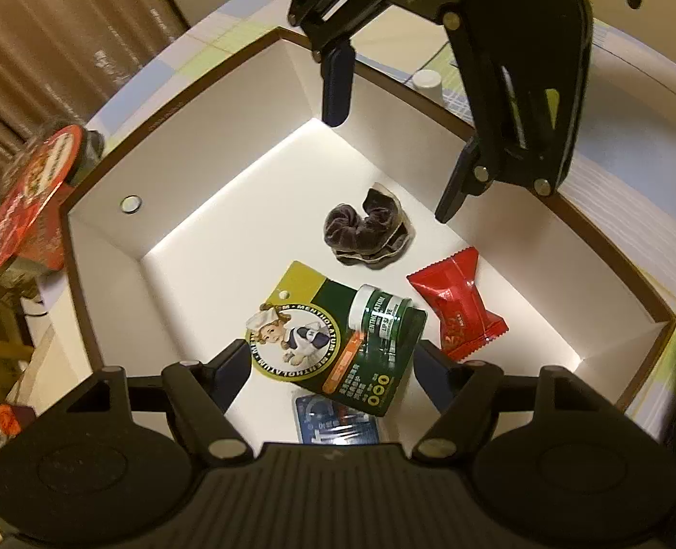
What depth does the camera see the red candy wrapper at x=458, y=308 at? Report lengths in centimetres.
about 21.8 cm
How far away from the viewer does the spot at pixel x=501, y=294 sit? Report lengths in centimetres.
about 24.2 cm
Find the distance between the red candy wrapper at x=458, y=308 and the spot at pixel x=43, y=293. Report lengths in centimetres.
about 47.9 cm
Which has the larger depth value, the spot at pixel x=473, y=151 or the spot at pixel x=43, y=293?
the spot at pixel x=43, y=293
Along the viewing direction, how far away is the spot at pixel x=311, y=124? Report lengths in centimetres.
about 34.1 cm
